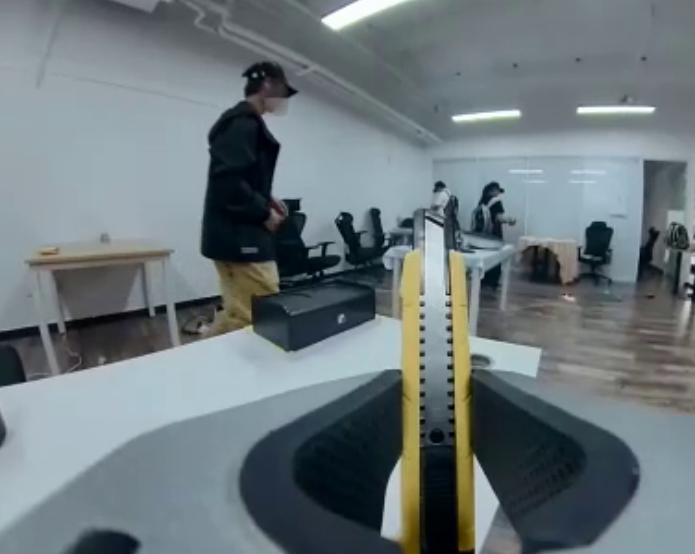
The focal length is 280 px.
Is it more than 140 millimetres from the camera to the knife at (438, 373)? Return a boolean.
false
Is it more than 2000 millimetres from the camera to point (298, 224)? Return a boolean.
true
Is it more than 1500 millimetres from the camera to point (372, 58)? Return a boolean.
true
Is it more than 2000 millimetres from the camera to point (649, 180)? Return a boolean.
true
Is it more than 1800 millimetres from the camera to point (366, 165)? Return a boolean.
true
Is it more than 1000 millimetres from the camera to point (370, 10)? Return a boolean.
true
